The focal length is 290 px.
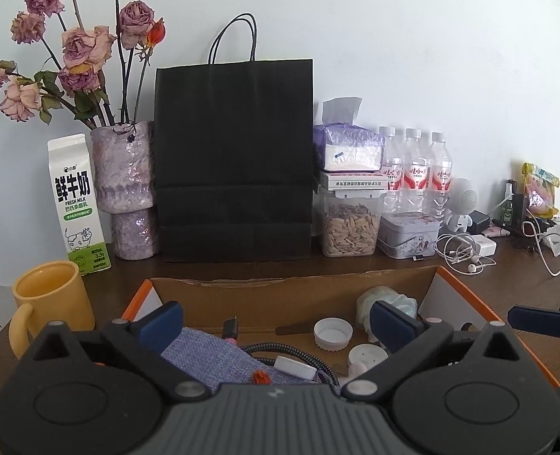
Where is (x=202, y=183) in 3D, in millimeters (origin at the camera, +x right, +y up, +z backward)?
(-124, 70, -456)

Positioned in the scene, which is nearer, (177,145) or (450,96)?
(177,145)

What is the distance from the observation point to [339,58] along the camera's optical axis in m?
0.501

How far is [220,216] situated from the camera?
1.547 ft

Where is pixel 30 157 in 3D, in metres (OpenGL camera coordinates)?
(-0.595, 0.171, -0.499)

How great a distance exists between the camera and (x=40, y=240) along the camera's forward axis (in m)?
0.568

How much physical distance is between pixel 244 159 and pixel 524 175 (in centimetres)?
72.9

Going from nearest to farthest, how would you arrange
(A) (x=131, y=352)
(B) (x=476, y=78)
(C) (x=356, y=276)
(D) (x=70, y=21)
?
(A) (x=131, y=352) < (C) (x=356, y=276) < (D) (x=70, y=21) < (B) (x=476, y=78)

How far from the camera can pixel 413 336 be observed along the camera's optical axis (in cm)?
9.3

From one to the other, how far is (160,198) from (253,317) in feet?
0.878

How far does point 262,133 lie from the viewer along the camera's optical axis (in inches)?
17.15

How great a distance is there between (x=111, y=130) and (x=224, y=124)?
0.186 metres

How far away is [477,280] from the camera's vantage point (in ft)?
1.333

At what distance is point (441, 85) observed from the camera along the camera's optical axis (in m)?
0.526

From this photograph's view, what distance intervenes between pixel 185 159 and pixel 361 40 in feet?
1.367

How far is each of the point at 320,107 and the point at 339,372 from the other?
46.3 centimetres

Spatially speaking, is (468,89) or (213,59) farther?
(468,89)

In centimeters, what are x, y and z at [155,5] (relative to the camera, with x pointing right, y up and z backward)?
(-24.9, 45.1, -42.7)

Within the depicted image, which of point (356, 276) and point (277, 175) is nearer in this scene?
point (356, 276)

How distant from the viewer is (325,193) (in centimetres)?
46.1

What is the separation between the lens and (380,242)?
527 millimetres

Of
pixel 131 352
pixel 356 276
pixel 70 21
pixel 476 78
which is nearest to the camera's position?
pixel 131 352

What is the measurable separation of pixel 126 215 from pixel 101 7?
1.545ft
